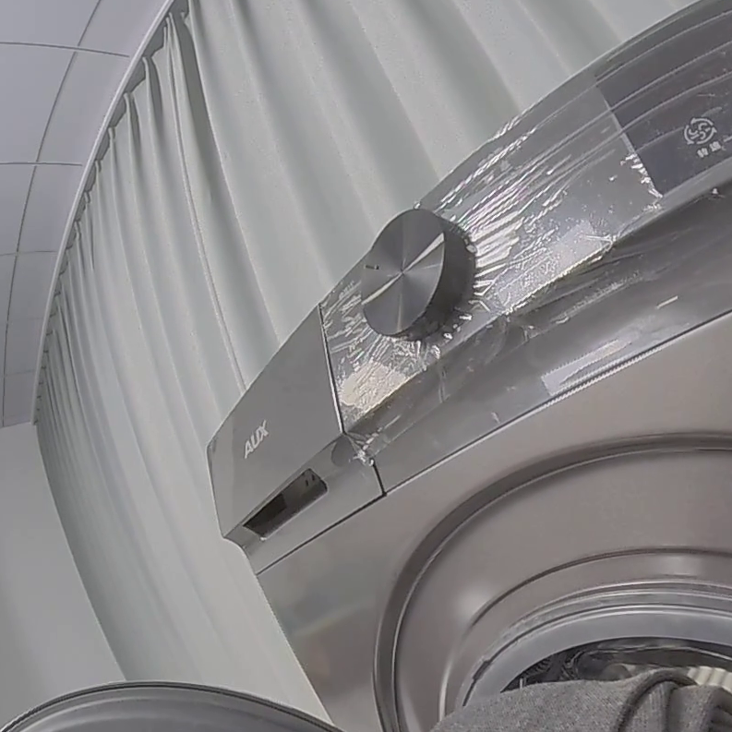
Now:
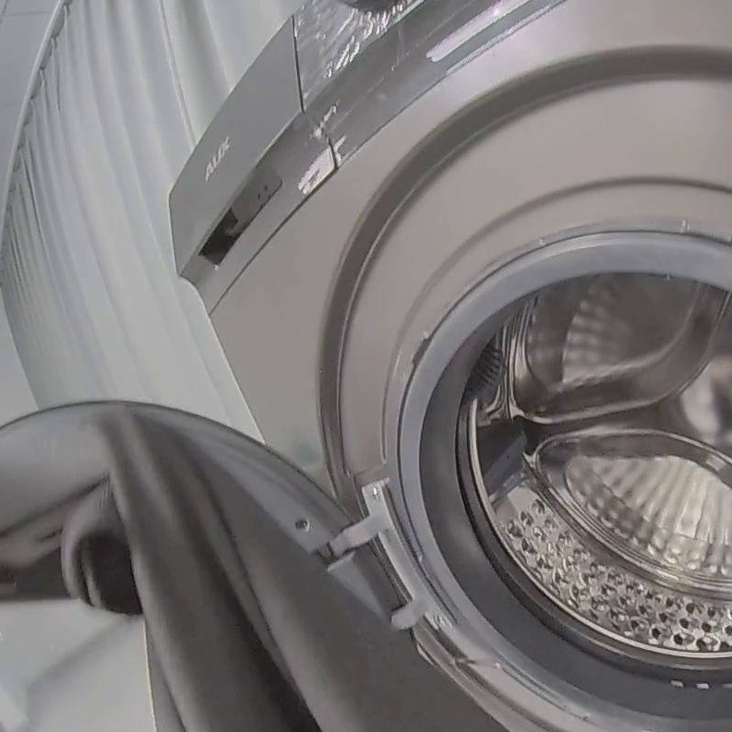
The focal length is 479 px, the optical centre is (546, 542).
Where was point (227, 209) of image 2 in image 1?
[270, 498]
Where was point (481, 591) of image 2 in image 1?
out of view
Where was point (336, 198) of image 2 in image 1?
[385, 521]
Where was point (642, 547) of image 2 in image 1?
out of view
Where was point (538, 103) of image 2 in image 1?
[586, 468]
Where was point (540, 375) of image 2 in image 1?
hidden
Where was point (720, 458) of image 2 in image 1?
out of view
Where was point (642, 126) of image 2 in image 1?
[692, 502]
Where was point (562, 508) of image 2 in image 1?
hidden
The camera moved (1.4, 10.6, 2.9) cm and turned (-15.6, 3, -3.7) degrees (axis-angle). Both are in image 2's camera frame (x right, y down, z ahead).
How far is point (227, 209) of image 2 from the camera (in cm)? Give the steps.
Same point in image 1: (270, 498)
Lens distortion: too large to triangulate
Depth by eye ≈ 25.1 cm
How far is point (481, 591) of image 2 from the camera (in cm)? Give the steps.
Same point in image 1: out of view, so can't triangulate
Depth by eye ≈ 37.6 cm
